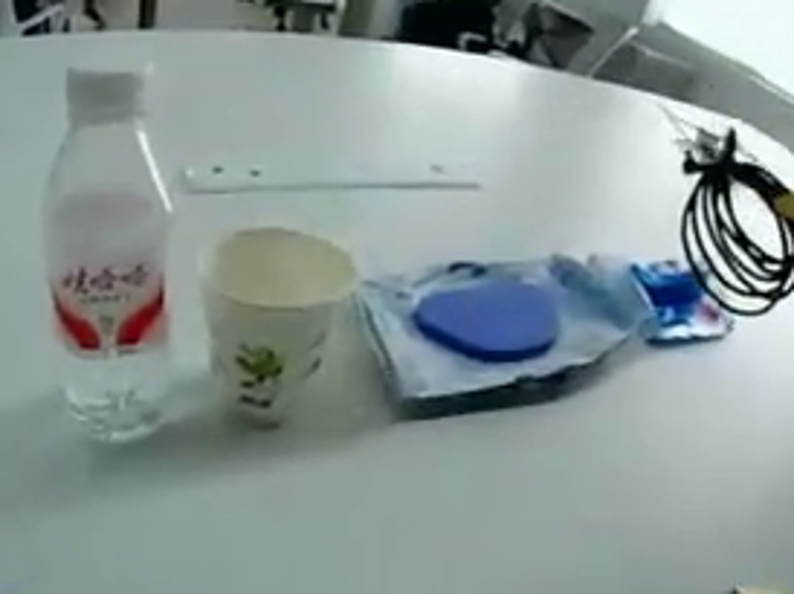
### So how long's the white paper cup, in cm?
9.1

### Let me know whether the white paper cup exceeds 8 cm in width. Answer yes or no.
No

